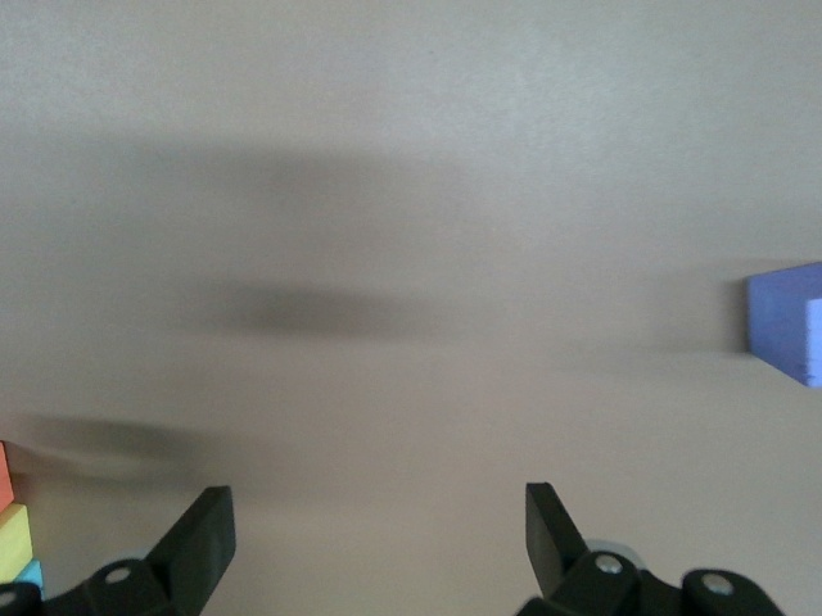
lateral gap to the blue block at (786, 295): Right 25.4 centimeters.
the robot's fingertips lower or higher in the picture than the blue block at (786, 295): Lower.
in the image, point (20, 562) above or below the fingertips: Below.
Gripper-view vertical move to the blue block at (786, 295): Up.
